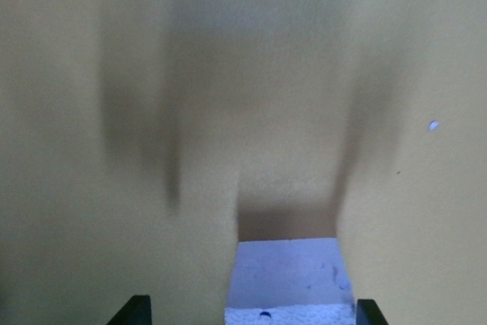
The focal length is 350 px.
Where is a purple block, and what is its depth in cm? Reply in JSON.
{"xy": [290, 311], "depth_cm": 14.9}
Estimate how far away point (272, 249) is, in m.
0.197
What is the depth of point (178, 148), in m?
0.194
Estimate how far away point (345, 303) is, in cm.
14.8
